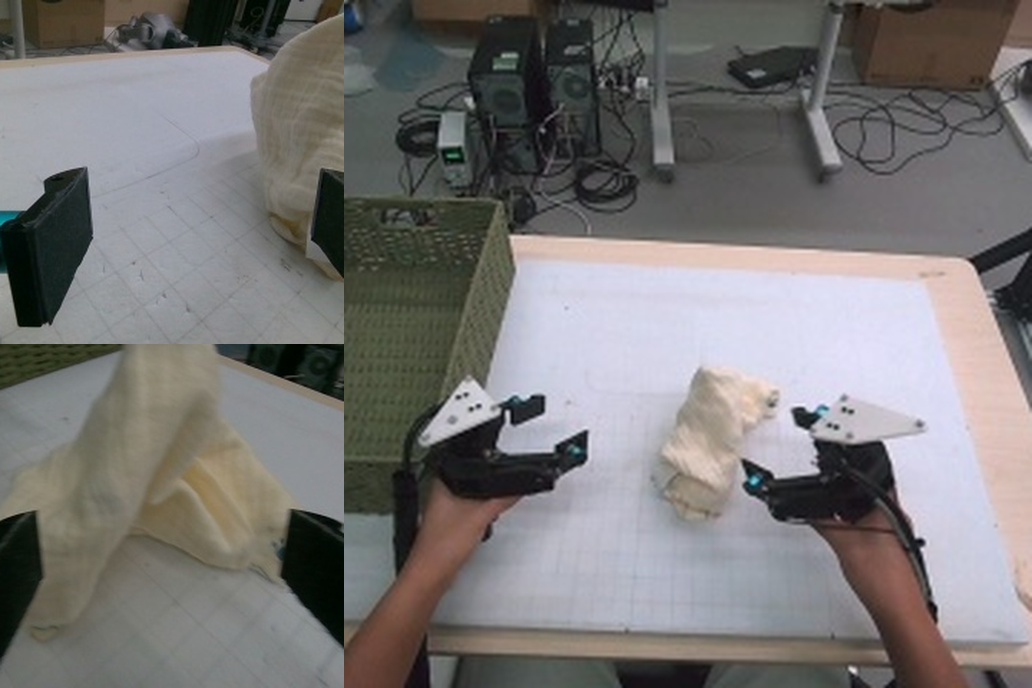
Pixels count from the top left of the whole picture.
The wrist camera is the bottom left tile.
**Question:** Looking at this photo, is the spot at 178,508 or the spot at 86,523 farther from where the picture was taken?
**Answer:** the spot at 178,508

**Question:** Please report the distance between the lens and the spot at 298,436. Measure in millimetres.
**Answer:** 330 mm

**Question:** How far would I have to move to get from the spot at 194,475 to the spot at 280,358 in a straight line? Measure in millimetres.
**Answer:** 1520 mm

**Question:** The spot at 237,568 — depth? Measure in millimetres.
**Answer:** 211 mm

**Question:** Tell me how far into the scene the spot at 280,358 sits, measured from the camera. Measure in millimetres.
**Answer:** 1479 mm

